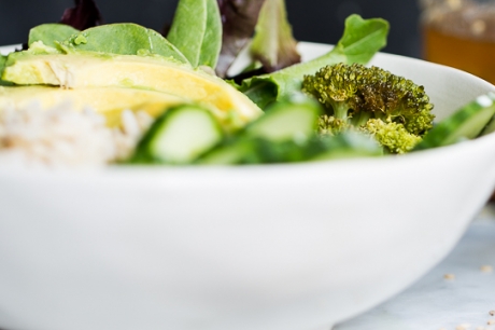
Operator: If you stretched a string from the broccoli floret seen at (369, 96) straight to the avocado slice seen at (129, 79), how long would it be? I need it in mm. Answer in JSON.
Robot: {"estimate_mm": 71}
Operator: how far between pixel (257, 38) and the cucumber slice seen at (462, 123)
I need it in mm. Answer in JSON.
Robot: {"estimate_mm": 134}
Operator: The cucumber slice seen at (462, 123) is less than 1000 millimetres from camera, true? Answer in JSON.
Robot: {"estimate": true}
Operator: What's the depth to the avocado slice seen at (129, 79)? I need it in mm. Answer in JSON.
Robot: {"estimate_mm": 505}
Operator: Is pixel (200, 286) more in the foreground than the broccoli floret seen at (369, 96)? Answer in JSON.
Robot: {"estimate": true}
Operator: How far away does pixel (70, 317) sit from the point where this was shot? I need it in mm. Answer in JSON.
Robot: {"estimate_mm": 444}
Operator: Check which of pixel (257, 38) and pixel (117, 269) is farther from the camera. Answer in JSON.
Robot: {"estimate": "pixel (257, 38)"}
